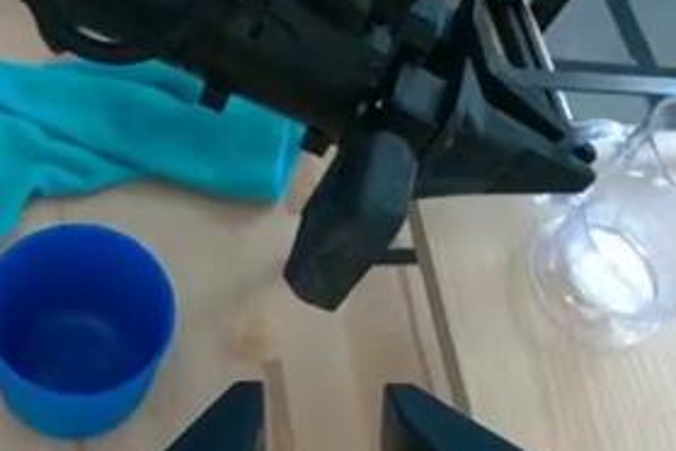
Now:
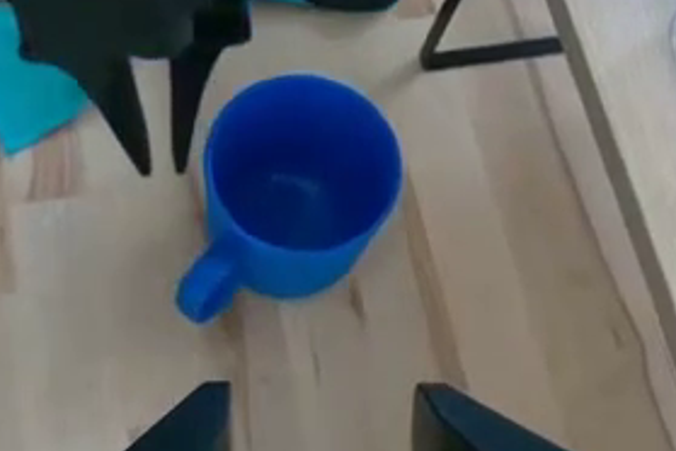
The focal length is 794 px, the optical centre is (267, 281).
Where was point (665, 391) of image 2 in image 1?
out of view
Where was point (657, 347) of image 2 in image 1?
out of view
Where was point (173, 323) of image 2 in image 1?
out of view
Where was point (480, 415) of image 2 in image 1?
on the gripper
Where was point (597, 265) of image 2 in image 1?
out of view
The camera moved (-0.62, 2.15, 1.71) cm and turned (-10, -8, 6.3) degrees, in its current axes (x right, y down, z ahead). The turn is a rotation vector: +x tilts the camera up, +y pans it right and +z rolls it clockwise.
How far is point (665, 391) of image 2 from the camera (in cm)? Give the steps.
Match in image 1: out of view, so can't triangulate
Depth by eye ≈ 41.9 cm
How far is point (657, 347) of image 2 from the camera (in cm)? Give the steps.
Match in image 1: out of view, so can't triangulate
Depth by eye ≈ 42.6 cm
